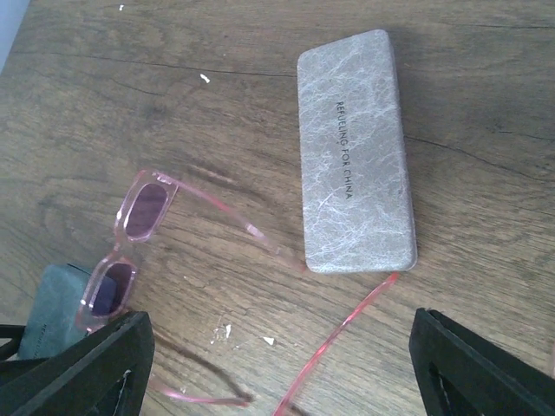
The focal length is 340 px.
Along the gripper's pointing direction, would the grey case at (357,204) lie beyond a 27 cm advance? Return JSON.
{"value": false}
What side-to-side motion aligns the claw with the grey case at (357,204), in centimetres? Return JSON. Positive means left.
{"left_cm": -4.7}
